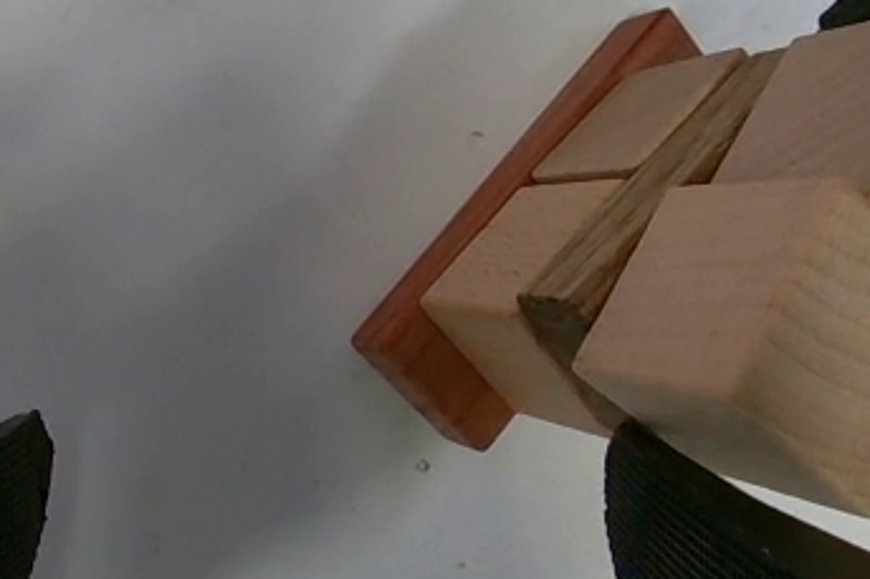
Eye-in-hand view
Current distance from fingertips to the light tan block at (777, 332) in metres?
Answer:
0.068 m.
